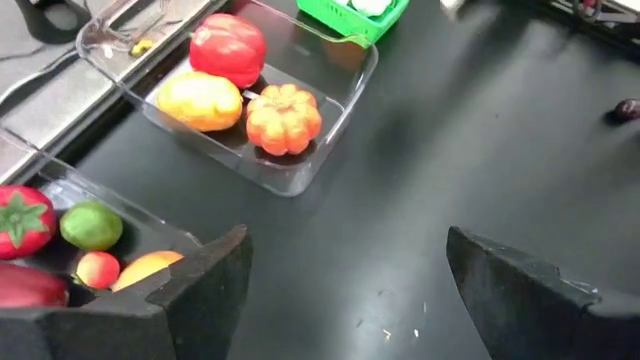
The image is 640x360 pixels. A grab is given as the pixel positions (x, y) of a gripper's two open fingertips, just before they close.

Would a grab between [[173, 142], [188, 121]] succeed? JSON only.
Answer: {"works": true}

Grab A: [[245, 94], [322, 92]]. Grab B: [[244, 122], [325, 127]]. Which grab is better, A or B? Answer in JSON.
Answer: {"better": "B", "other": "slips"}

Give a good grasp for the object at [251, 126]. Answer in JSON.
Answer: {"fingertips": [[243, 127], [324, 123]]}

